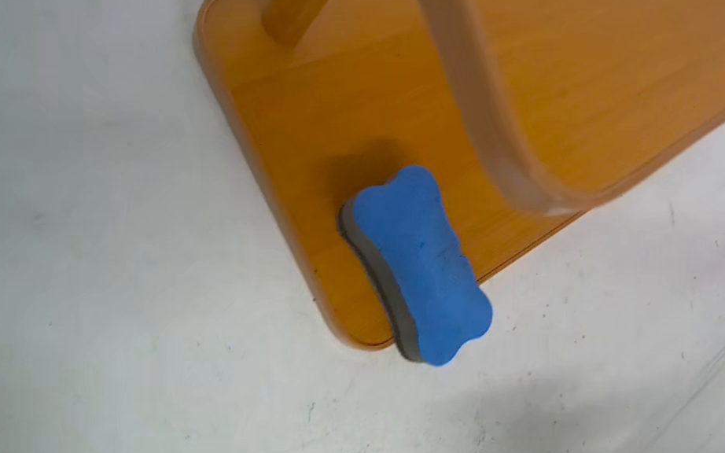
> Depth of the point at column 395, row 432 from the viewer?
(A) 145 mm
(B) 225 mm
B
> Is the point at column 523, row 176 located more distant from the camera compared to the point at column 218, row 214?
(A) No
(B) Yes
A
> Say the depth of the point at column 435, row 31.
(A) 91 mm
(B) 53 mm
A
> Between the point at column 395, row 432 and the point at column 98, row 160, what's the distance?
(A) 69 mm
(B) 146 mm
B
